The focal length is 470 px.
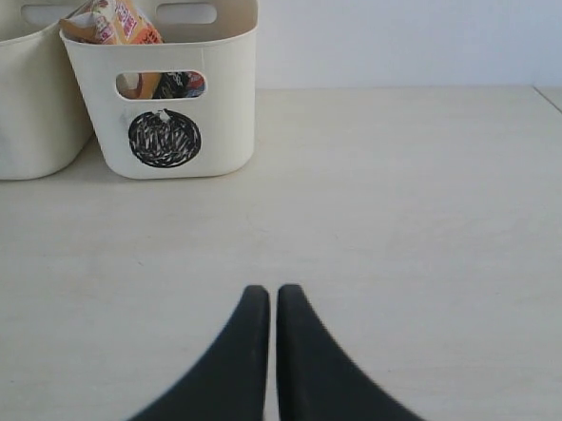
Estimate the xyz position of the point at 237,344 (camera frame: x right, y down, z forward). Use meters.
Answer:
(-0.008, 0.024, 0.087)

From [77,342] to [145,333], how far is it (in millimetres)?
46

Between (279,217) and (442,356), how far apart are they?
18.4 cm

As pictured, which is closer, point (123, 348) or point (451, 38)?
point (123, 348)

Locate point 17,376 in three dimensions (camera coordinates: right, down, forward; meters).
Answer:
(-0.169, 0.107, 0.308)

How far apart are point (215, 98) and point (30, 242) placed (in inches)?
8.03

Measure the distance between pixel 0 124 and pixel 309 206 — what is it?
0.296 metres

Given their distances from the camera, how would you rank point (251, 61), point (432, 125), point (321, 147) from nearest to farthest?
point (251, 61) < point (321, 147) < point (432, 125)

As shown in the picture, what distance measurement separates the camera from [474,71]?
0.648 metres

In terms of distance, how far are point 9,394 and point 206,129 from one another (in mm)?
260

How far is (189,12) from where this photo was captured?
59.1 cm

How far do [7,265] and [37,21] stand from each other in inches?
14.83

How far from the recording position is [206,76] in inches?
15.99

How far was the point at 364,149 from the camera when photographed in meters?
0.529

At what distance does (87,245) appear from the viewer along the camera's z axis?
0.406m

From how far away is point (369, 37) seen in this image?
618 mm

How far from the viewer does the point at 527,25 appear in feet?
1.991

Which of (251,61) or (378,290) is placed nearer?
(378,290)

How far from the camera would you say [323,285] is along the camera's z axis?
0.365 metres

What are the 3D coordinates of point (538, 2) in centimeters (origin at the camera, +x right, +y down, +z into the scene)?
(32.6, -26.4, 58.9)

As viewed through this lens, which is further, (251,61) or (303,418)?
(251,61)

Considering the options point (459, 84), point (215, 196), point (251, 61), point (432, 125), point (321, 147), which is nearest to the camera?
point (251, 61)

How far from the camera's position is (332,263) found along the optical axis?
38.4cm
